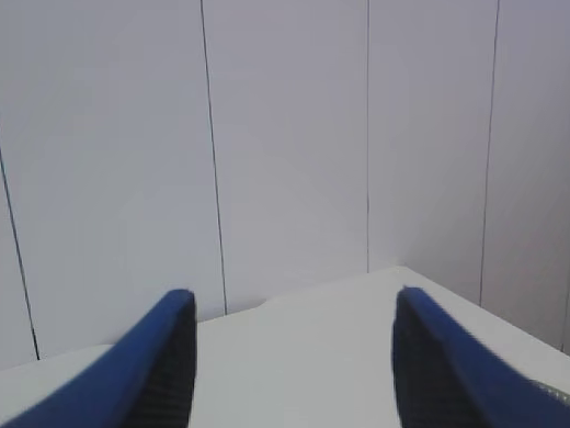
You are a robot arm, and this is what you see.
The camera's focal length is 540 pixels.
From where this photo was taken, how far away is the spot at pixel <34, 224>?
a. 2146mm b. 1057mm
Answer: b
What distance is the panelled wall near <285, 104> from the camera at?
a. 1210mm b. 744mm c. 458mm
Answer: a
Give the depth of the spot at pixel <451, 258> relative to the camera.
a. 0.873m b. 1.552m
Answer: b
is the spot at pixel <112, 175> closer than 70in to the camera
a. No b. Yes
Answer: b
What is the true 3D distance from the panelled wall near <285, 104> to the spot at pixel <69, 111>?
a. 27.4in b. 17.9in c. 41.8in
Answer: b
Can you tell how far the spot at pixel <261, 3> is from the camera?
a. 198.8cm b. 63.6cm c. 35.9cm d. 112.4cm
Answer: d
